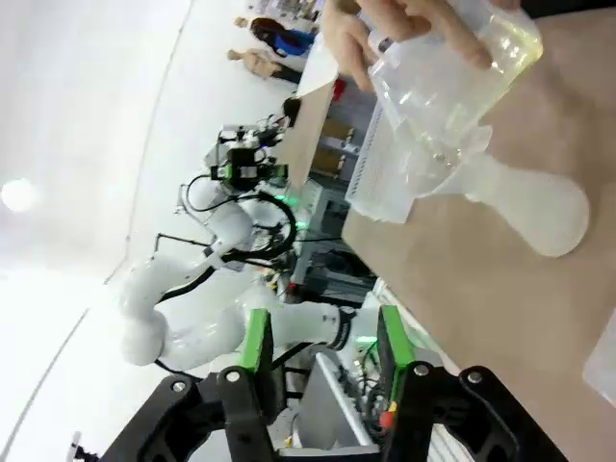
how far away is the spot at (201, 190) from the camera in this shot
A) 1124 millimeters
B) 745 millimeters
B

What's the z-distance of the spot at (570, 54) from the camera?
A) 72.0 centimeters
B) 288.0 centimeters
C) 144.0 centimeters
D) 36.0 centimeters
D

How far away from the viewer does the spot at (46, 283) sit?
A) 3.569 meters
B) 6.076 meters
A

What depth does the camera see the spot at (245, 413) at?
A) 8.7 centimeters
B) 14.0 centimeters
A

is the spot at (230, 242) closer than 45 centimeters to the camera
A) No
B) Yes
A

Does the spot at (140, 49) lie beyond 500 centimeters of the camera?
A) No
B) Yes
A

